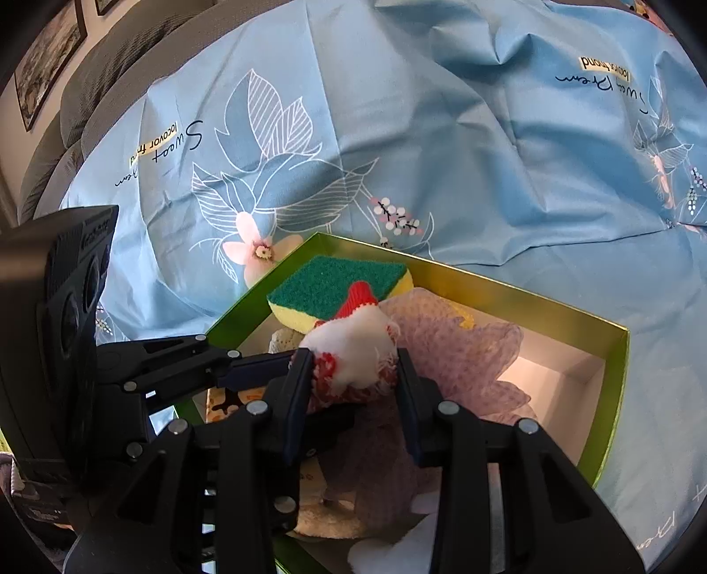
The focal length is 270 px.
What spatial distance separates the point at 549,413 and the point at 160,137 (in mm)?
454

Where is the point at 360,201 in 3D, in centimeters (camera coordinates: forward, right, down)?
(23.4, 0.5, -7.8)

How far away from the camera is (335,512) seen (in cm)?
10.2

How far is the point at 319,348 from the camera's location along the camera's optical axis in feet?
0.359

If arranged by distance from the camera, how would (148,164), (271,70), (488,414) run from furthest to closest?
(148,164) → (271,70) → (488,414)

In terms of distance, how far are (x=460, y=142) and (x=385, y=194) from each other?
98 millimetres

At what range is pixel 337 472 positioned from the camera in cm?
10.1

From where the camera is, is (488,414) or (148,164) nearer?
(488,414)

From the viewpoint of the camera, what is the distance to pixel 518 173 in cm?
22.4

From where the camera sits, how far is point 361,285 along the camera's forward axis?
0.414 feet

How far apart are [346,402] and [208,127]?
26.8 centimetres

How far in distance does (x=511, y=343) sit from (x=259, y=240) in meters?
0.214

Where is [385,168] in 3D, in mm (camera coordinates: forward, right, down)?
(212, 26, -101)

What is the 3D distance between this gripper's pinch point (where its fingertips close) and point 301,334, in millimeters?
80

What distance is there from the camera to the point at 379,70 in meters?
0.163

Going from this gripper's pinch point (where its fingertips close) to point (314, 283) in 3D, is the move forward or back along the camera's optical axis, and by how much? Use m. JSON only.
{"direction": "forward", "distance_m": 0.063}

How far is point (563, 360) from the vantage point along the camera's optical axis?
0.145 metres

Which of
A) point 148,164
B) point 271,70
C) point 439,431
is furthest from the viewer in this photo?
point 148,164

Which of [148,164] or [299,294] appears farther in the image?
[148,164]

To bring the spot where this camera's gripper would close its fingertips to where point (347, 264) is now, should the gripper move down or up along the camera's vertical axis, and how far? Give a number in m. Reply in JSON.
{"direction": "up", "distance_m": 0.054}

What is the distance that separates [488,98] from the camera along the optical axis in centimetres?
20.5

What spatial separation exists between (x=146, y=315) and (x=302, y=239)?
0.309 meters

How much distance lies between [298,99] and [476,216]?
0.706 feet

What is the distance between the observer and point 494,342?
4.20 inches

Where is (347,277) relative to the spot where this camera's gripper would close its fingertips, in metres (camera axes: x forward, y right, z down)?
(0.056, -0.006, -0.044)

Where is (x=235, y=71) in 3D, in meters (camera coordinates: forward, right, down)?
(0.179, -0.114, -0.208)

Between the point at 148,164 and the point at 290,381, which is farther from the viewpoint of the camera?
the point at 148,164
